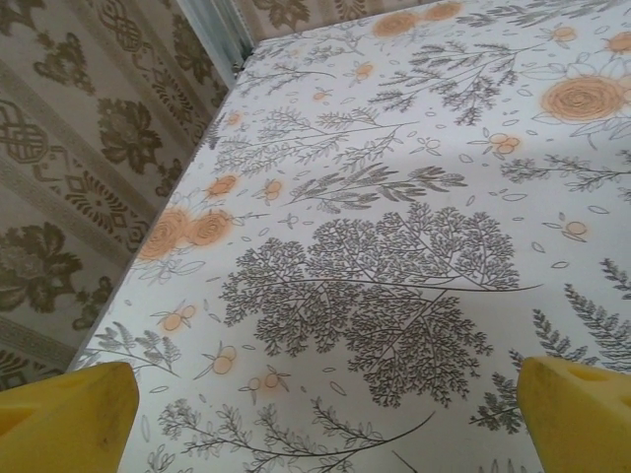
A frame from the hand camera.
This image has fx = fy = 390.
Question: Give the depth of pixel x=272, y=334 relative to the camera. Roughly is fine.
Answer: Approx. 8in

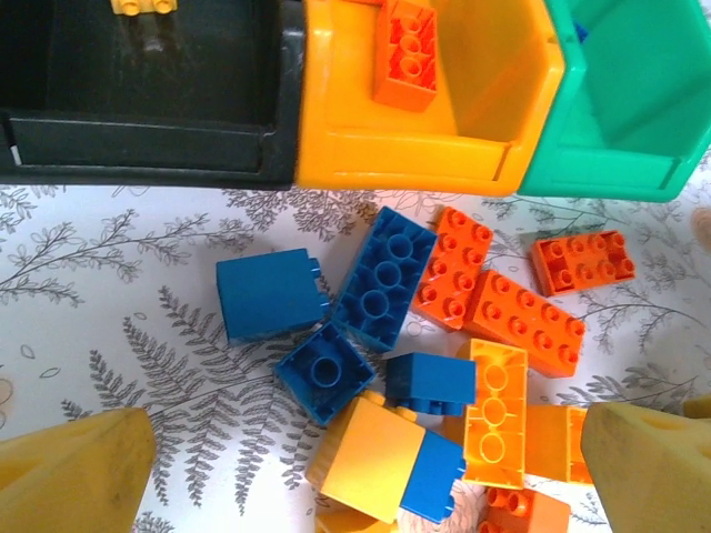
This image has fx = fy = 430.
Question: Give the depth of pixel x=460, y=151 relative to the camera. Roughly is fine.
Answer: Approx. 8in

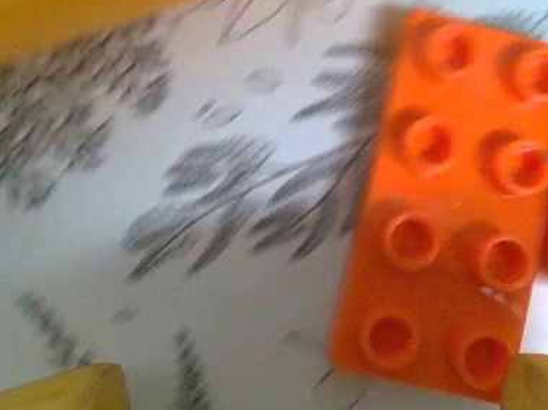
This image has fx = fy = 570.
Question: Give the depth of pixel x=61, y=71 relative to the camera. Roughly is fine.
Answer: Approx. 4in

